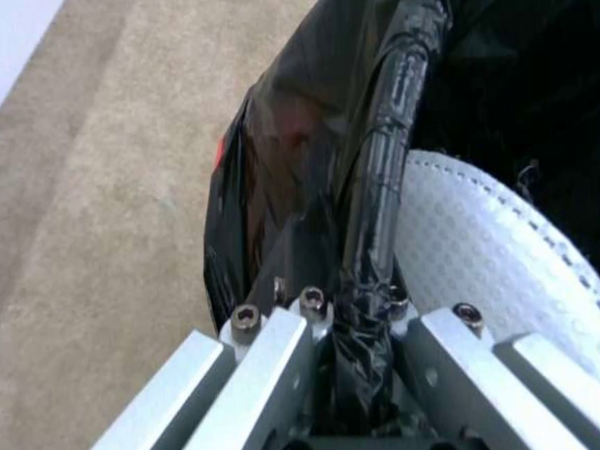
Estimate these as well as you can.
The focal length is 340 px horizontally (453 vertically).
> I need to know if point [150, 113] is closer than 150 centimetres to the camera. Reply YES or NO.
YES
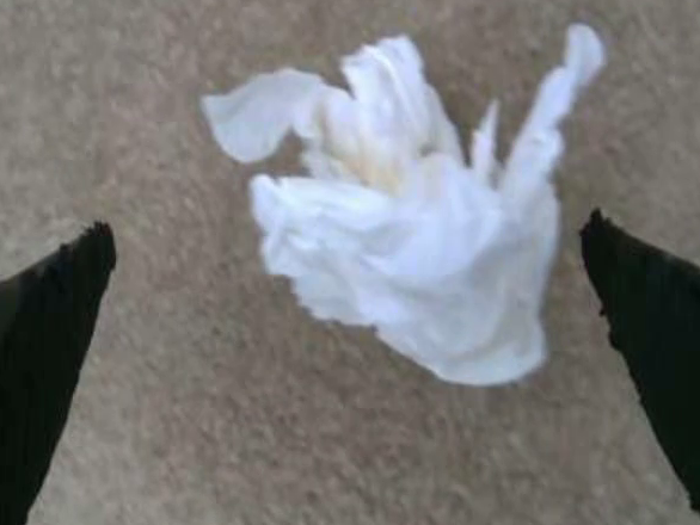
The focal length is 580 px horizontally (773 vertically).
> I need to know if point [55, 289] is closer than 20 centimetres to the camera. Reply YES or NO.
YES
